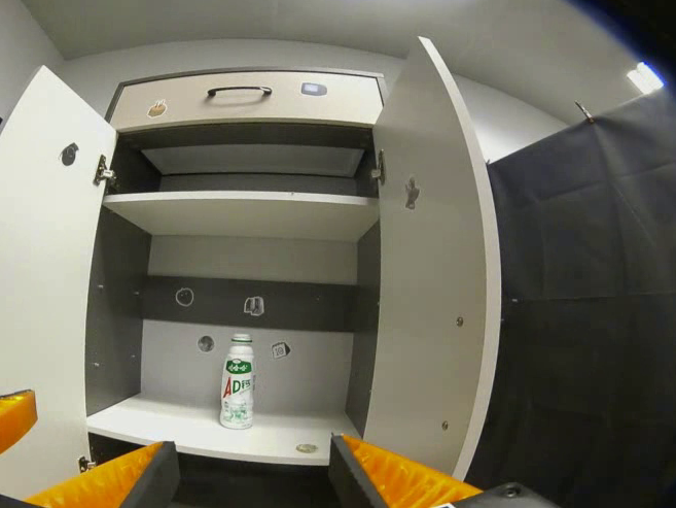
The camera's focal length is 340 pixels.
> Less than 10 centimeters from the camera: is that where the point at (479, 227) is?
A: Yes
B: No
B
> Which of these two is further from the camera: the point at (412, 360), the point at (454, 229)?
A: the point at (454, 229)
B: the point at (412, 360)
B
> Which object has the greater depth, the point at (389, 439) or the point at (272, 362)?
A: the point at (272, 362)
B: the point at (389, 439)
A
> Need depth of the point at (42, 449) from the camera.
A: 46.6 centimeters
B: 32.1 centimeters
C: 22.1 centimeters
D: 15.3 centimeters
C
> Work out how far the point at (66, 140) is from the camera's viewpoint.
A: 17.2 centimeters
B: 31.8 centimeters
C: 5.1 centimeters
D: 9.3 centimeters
B
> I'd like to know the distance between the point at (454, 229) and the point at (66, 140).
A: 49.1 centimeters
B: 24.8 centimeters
A
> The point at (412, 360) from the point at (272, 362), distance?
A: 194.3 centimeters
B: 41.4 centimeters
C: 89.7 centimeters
B
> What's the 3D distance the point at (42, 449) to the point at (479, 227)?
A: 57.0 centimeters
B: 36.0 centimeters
A
